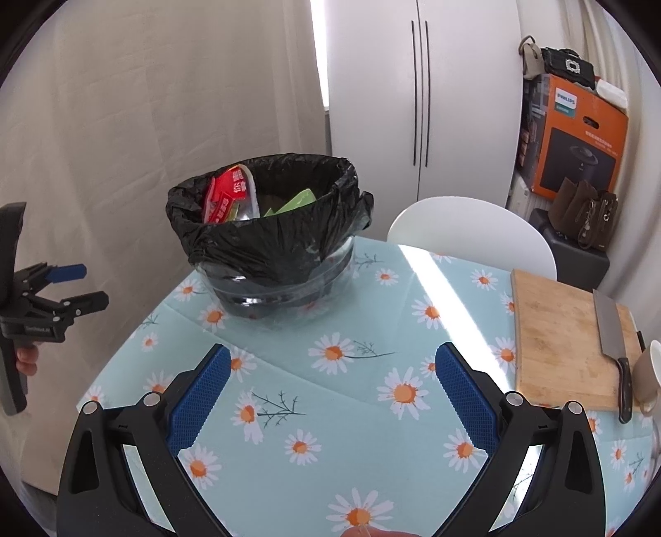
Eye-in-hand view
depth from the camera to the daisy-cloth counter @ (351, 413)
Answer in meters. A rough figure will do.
0.25 meters
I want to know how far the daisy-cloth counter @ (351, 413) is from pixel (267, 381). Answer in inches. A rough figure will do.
4 inches
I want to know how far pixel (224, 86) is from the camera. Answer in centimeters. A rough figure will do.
58 centimeters
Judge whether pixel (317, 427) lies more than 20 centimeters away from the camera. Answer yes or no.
yes
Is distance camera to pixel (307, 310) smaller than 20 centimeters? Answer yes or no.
no
